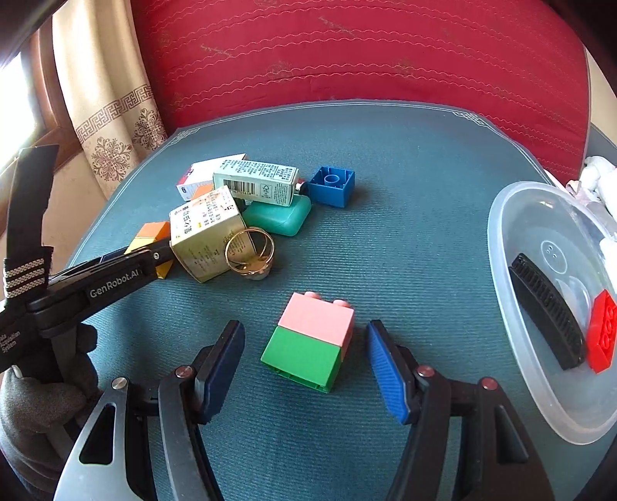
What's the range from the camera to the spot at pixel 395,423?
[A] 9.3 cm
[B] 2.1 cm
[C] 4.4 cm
A
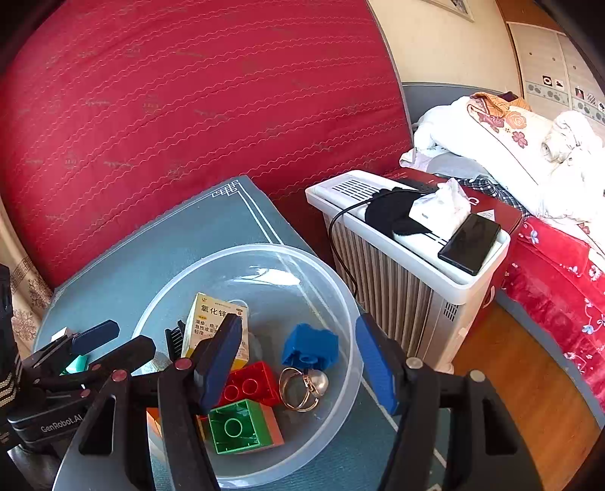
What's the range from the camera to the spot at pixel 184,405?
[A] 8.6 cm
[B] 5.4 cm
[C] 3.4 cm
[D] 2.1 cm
B
